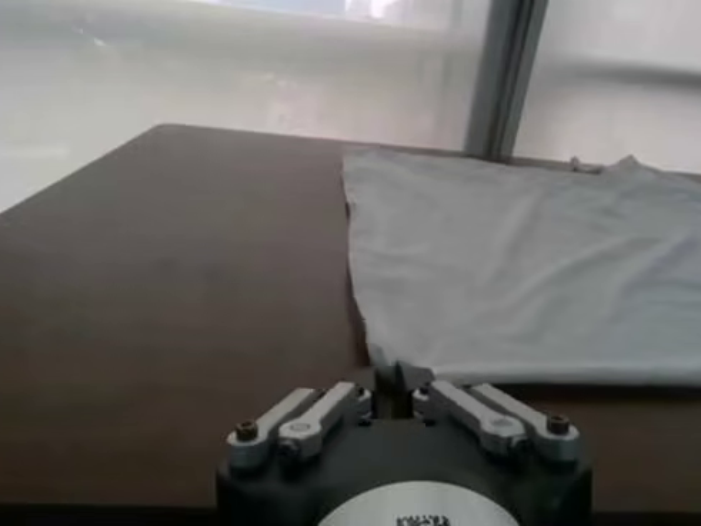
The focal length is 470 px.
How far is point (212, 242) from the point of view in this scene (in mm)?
362

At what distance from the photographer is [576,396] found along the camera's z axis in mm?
255

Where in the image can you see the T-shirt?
(583, 273)

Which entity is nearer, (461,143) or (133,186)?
(133,186)

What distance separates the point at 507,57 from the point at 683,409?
74.9 cm

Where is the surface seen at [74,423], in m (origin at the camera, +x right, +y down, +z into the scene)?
(-0.112, 0.065, 0.194)

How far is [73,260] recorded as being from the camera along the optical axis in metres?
0.317

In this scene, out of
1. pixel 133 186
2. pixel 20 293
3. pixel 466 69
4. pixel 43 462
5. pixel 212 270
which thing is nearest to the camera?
pixel 43 462

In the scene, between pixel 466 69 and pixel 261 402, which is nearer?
pixel 261 402

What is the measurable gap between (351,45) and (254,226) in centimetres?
54.7

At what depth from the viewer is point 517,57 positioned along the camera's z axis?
825 millimetres

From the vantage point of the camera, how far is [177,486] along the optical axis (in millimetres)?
172

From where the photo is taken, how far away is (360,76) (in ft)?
2.743

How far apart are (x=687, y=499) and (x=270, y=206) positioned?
1.197 feet

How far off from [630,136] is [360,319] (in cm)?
88.0

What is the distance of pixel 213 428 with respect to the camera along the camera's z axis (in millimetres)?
198

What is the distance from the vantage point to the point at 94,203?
40.7 cm

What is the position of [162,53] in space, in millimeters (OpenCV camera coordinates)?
(-319, -354, 807)
